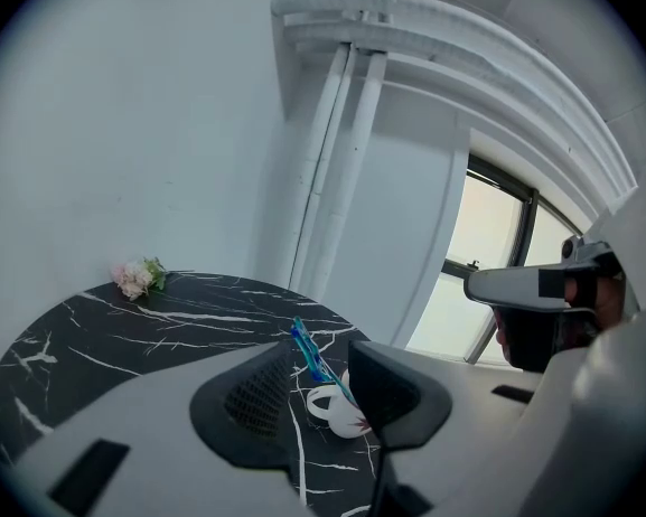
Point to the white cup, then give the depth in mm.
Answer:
(339,412), 170 mm

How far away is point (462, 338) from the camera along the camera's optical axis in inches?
51.24

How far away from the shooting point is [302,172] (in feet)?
2.50

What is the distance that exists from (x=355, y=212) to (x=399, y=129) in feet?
1.95

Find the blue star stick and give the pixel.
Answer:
[307, 353]

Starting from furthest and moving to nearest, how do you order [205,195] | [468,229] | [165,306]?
1. [468,229]
2. [205,195]
3. [165,306]

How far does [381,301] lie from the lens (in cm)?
105.1

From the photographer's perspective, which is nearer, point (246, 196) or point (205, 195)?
point (205, 195)

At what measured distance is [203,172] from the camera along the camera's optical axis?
543mm

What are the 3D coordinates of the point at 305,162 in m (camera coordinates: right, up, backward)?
(-0.085, 0.461, -0.752)

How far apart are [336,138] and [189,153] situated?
0.65 m

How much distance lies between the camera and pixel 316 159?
29.22 inches

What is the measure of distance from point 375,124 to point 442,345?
1930mm

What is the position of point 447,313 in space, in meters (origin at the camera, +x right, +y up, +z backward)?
(1.119, -0.495, -1.290)

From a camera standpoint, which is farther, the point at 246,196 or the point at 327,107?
the point at 246,196

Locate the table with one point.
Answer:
[132, 335]

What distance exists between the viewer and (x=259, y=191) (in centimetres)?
95.1

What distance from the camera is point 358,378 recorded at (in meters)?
0.09

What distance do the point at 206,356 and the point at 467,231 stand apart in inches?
67.76

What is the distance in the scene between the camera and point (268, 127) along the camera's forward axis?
805 millimetres
